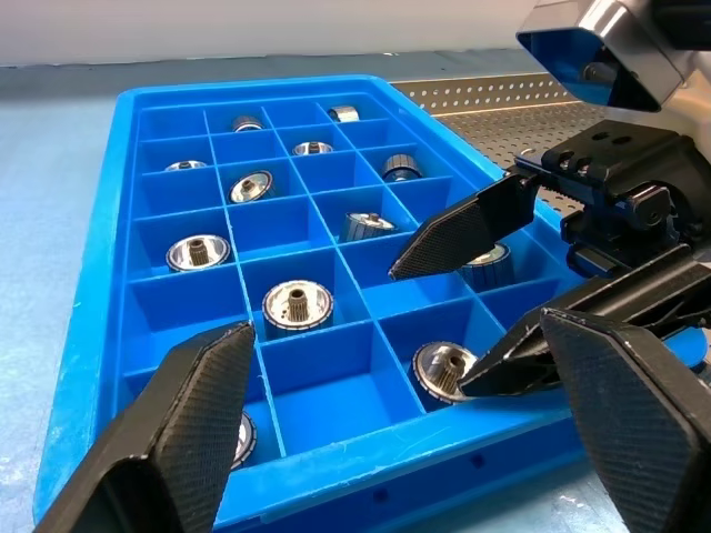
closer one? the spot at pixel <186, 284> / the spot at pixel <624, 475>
the spot at pixel <624, 475>

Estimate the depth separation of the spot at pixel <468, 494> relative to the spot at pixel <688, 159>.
about 0.8 inches

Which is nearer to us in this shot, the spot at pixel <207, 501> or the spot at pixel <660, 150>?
the spot at pixel <207, 501>

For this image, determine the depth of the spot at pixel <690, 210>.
about 5.3 inches

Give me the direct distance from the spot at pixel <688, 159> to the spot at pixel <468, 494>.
about 5.5 inches

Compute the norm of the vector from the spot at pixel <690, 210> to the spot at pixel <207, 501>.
about 6.1 inches

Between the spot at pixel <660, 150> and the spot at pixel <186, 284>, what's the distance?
about 8.0 inches

